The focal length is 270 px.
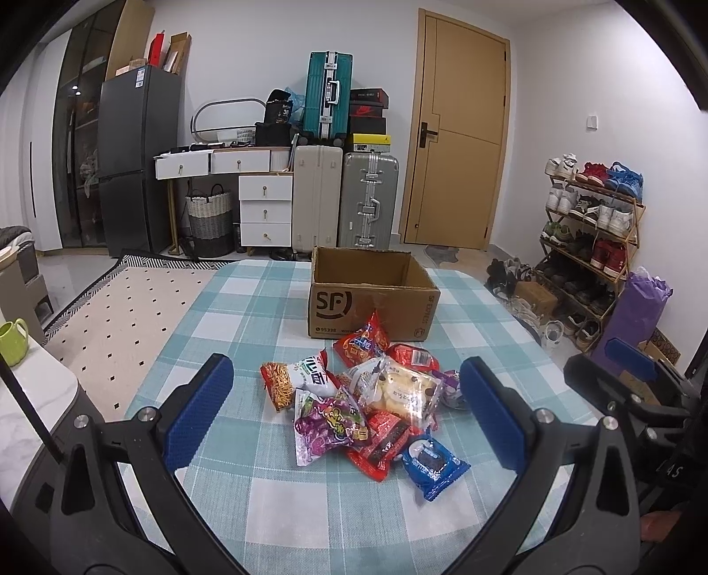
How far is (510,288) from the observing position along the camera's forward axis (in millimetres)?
1759

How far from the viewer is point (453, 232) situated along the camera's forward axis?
108.34 inches

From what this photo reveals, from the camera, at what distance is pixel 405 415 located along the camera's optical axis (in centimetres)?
31.0

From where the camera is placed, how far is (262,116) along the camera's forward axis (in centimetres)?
204.4

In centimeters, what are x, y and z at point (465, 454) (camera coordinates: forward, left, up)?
(31.3, -17.7, -26.1)

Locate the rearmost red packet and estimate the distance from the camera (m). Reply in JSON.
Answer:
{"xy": [361, 343], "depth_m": 0.445}

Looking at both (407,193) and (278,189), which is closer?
(278,189)

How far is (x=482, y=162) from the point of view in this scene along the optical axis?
2.436m

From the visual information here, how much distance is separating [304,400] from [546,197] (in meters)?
2.641

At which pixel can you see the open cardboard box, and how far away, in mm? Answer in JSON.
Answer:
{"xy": [372, 294], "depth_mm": 487}

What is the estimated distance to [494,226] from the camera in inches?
109.51

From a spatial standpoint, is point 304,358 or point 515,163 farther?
point 515,163

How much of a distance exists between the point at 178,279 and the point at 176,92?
176.6cm

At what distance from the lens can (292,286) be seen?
2.344 ft

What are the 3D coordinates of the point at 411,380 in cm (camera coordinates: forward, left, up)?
(34.4, -8.8, -13.8)

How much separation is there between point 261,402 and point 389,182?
1.871 metres

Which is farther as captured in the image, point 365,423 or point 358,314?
point 358,314

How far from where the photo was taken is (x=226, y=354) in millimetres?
454

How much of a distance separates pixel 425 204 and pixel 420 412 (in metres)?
2.571
